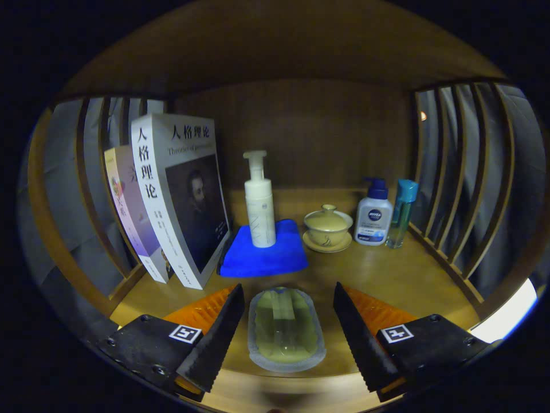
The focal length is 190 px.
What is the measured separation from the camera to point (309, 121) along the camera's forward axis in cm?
31.8

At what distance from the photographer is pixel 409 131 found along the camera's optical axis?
11.35 inches

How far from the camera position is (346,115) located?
0.302 meters

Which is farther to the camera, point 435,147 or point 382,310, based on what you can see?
point 435,147

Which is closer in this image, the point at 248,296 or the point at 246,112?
the point at 248,296

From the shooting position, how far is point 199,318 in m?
0.088

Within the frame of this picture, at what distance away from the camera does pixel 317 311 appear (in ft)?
0.629

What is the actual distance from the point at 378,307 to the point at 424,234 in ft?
0.959

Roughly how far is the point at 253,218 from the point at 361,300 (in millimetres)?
220

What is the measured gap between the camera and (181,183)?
0.211 m

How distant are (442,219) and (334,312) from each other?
252mm

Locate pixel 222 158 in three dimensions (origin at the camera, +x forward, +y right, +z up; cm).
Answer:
(36.4, -11.0, 11.2)

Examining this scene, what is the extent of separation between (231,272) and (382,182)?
287 millimetres

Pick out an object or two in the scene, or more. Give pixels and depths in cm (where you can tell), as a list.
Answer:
- wooden countertop [408, 281]: 20.5 cm
- blue cloth [265, 258]: 27.2 cm
- pale oval packet [285, 330]
- lidded cup [327, 226]: 27.7 cm
- white pump bottle [259, 201]: 28.3 cm

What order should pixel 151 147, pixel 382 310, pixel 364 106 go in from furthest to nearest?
pixel 364 106 → pixel 151 147 → pixel 382 310

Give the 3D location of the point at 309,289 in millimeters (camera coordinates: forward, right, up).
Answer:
(230, 45, -130)

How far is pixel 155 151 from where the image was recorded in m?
0.157

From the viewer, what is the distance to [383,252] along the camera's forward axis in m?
0.285
